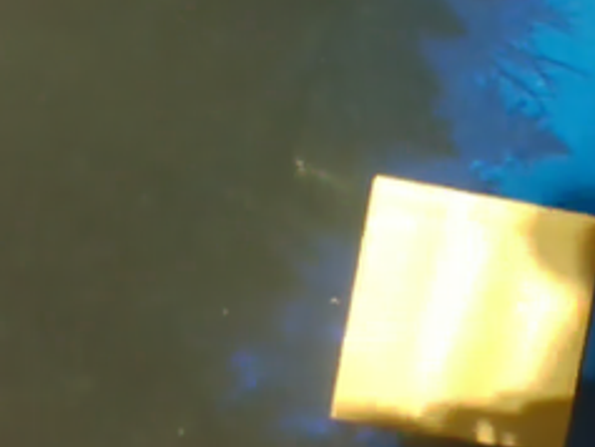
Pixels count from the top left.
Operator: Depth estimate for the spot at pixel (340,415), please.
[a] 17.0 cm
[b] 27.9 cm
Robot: b
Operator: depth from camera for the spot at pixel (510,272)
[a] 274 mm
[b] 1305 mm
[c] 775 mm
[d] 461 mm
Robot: a
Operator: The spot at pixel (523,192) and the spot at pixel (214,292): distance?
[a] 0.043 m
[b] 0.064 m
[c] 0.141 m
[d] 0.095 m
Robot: d
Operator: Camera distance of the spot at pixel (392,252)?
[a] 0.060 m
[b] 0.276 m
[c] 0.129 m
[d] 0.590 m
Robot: b
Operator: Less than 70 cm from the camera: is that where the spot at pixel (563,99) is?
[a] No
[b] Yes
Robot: b
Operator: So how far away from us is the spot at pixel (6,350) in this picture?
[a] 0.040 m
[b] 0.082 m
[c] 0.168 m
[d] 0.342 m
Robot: d
